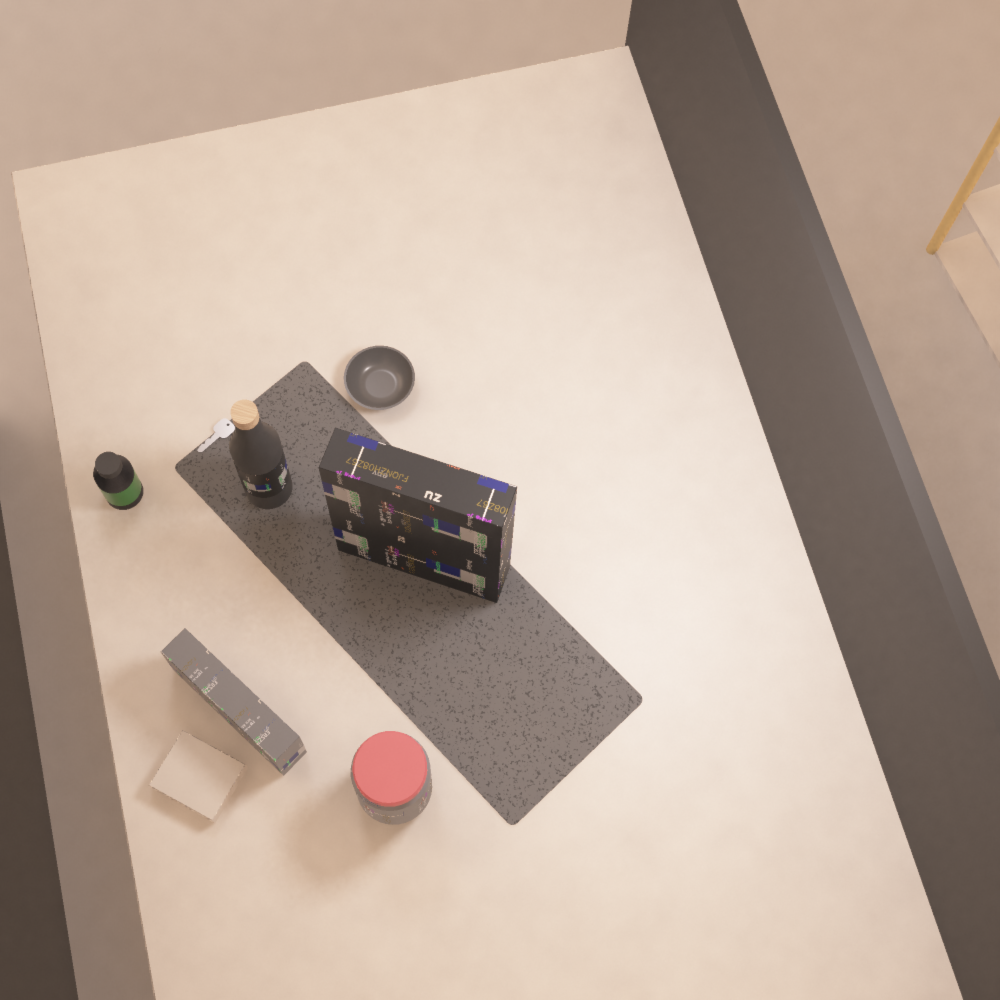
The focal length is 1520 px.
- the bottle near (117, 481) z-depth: 1.82 m
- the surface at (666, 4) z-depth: 1.93 m
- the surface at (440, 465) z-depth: 1.63 m
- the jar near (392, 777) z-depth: 1.66 m
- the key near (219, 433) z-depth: 1.93 m
